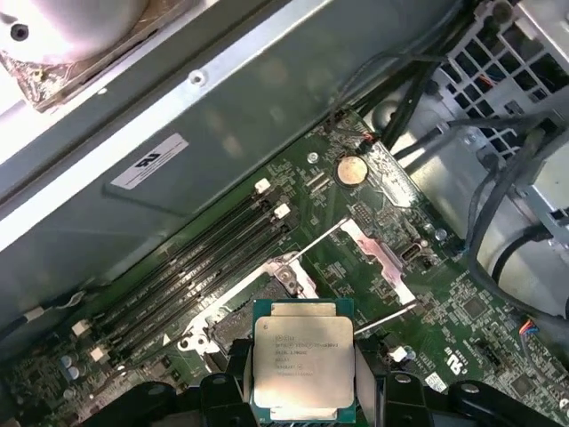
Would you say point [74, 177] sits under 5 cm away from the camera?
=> No.
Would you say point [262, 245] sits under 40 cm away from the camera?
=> Yes.
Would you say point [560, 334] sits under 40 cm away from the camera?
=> Yes.
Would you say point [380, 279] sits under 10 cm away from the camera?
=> No.
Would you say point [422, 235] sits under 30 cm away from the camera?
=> Yes.
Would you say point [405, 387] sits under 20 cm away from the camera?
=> Yes.
